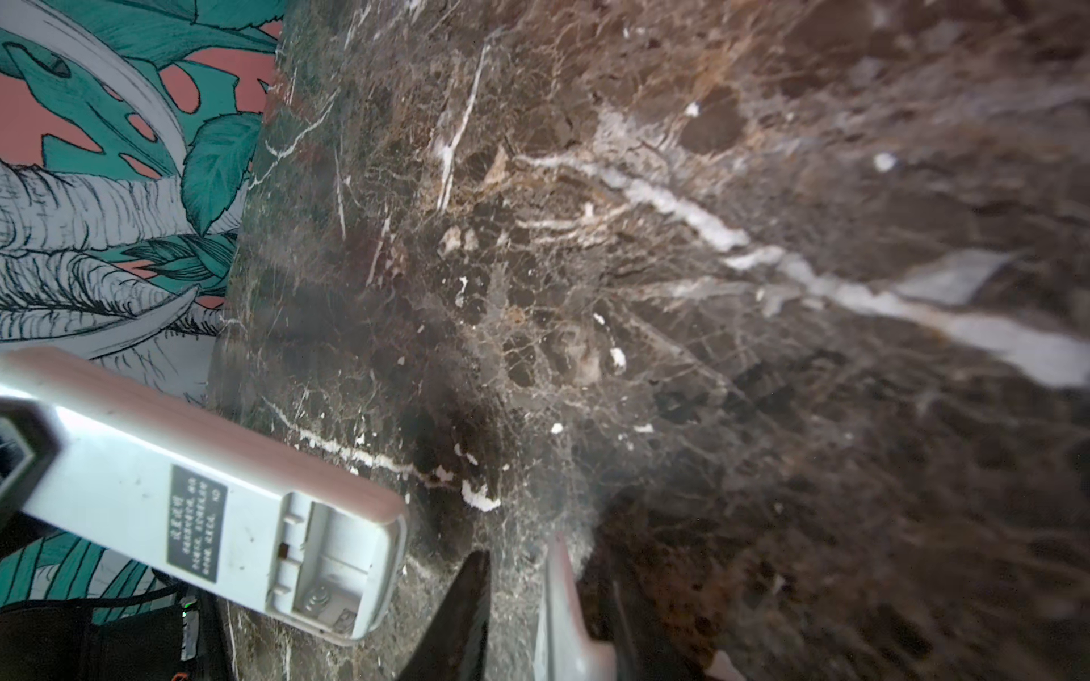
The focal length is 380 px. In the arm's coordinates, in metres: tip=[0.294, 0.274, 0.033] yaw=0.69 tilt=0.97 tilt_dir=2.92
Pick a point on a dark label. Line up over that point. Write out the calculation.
Dark label: at (198, 495)
Where the gripper would land: (560, 564)
Error right in the picture: about -0.083 m
Error up in the picture: about 0.017 m
Picture right, in the arm's axes = (cos(yaw), sin(yaw)) = (cos(0.69), sin(0.69)) = (0.771, 0.637)
Picture up, in the arm's axes = (-sin(yaw), cos(yaw)) = (-0.637, 0.771)
Move = error right * picture right + error up * picture up = -0.083 * (0.771, 0.637) + 0.017 * (-0.637, 0.771) = (-0.075, -0.040) m
Target = tip + move = (0.294, 0.274) + (-0.075, -0.040) = (0.219, 0.234) m
Distance to move = sqrt((-0.075)^2 + (-0.040)^2) = 0.085 m
Lined up before moving (within 0.02 m)? 0.085 >= 0.02, so no
